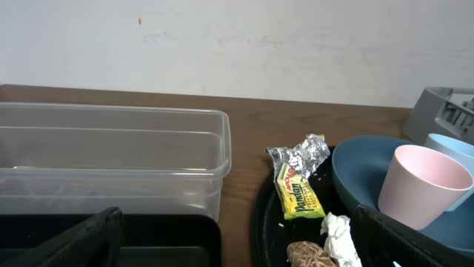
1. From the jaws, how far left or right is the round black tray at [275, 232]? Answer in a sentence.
The side-to-side move that centers the gripper on the round black tray at [275, 232] is 4 cm to the right.
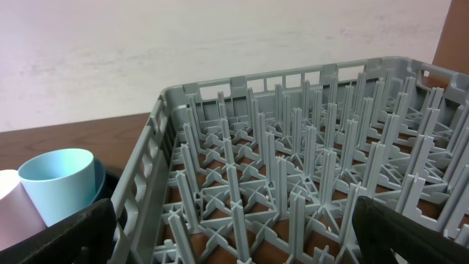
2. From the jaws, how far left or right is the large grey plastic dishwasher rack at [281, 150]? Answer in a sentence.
The side-to-side move that centers the gripper on the large grey plastic dishwasher rack at [281, 150] is 8 cm to the right.
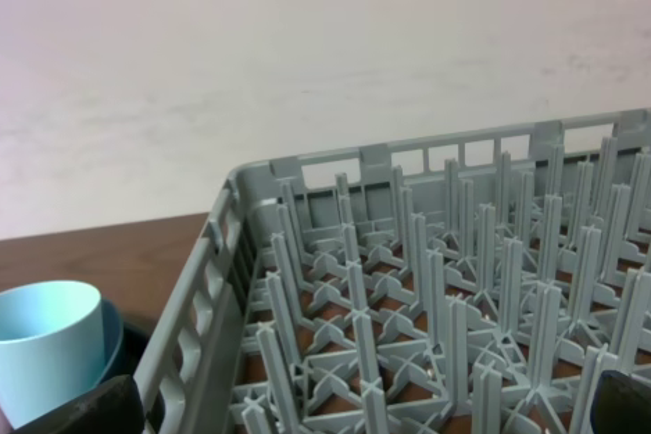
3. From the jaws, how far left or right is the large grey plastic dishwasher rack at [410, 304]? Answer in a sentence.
The side-to-side move that centers the gripper on the large grey plastic dishwasher rack at [410, 304] is 4 cm to the right.
